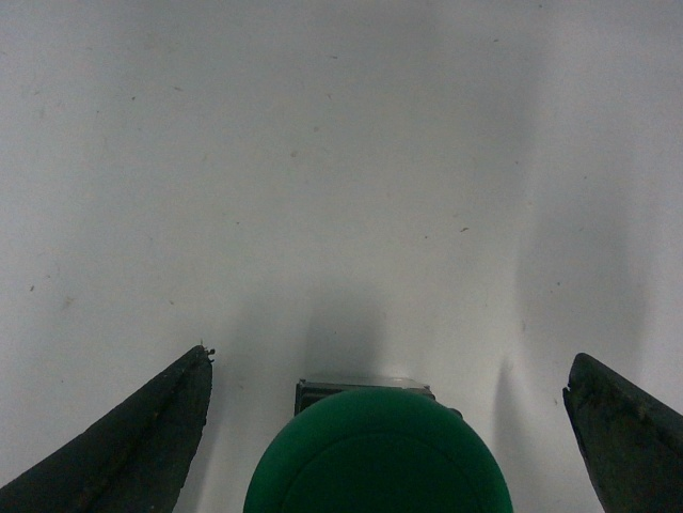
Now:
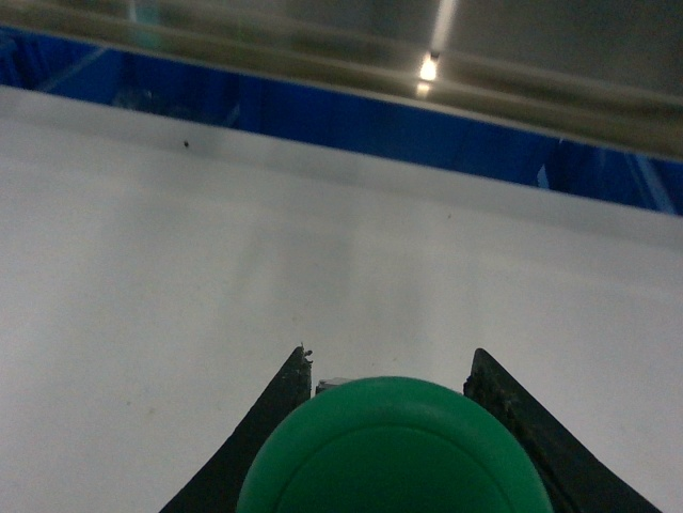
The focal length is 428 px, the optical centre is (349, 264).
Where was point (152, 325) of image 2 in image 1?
[55, 161]
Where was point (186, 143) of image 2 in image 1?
out of view
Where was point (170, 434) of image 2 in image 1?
[91, 339]
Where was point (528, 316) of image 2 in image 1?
out of view
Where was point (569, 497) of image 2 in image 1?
on the gripper
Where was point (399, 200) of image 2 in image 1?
out of view
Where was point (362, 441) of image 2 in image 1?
on the gripper
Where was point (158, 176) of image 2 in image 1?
out of view
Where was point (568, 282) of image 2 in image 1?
out of view
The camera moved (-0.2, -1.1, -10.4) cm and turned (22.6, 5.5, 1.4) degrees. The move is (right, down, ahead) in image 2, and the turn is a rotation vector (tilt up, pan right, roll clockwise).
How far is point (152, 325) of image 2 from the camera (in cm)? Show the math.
Match in image 1: (55, 161)
Lens distortion: small
With the camera's turn undone = (55, 161) rotated by (-22.6, -5.5, -1.4) degrees = (-6, 339)
Parallax in x = -6 - 152 = -158 px
Pixels from centre = -6 - 349 = -355 px
Depth = (focal length * move right - pixels from centre * move ahead) / parallax = (428 * (-0.2) - (-355) * (-10.4)) / (-158) = (-85.6 - 3692) / (-158) = -3777.6 / (-158) = 23.9 cm
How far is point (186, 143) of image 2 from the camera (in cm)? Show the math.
Match in image 1: out of view, so can't triangulate
Estimated depth: about 32.4 cm
